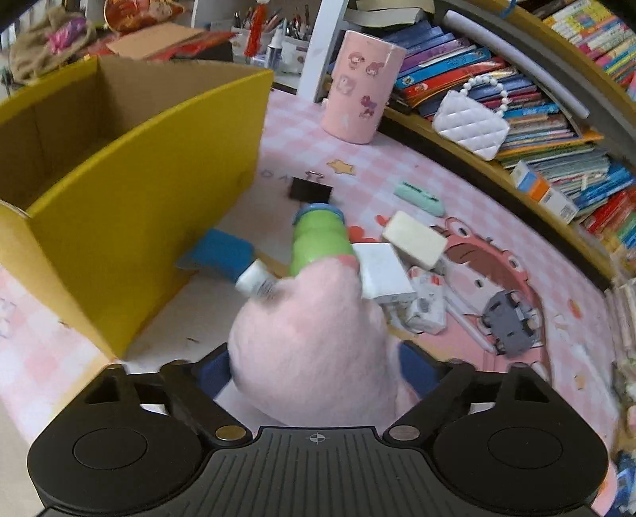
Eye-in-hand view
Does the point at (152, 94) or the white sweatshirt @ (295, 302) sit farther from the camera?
I can't find the white sweatshirt in this picture.

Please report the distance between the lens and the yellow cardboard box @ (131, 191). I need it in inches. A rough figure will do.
4 inches from the camera.

